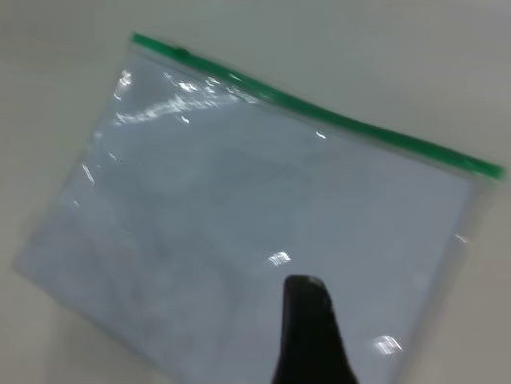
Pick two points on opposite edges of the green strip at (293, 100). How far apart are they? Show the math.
True size ≈ 30.8 cm
Edge pixels: (131, 40), (502, 178)
Size in pixels = √((502 − 131)² + (178 − 40)²) = 396 px
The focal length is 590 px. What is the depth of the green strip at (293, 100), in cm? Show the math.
Depth = focal length × true size / size in pixels = 590 × 30.8 / 396 = 45.9 cm
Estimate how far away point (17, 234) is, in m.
0.475
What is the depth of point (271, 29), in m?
0.478
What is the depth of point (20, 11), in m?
0.584
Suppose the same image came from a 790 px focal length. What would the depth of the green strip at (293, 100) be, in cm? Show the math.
Depth = focal length × true size / size in pixels = 790 × 30.8 / 396 = 61.4 cm
